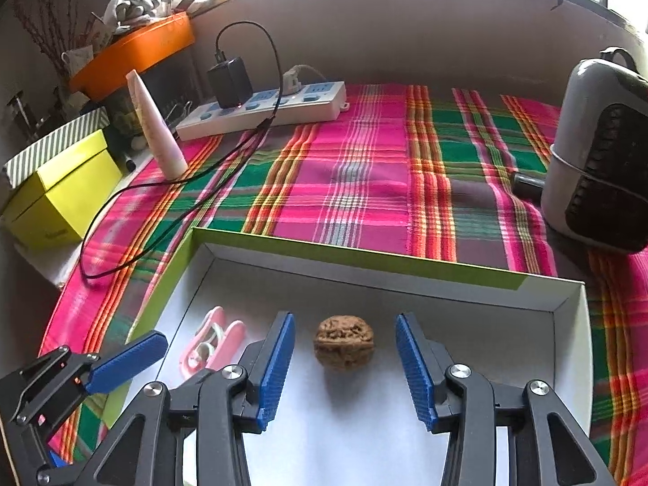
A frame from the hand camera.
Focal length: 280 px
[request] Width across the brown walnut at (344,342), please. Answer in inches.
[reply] 1.1 in
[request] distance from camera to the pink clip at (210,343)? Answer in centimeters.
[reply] 13.8 cm
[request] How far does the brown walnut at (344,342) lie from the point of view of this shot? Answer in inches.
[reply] 4.7 in
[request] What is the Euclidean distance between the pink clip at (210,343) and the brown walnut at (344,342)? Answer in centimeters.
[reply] 7.8 cm
